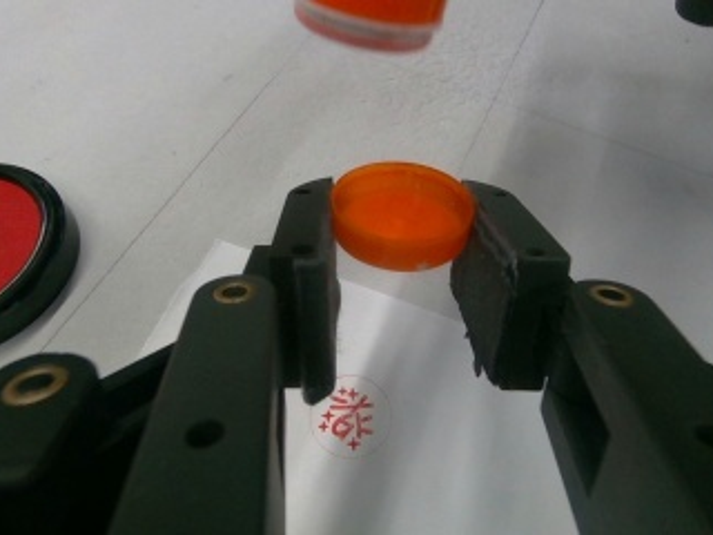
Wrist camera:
**width check, the flat orange cap vs 4 centimetres: is it wider**
no

**Which one's further back, the flat orange cap or the paper sheet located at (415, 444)?**
the paper sheet

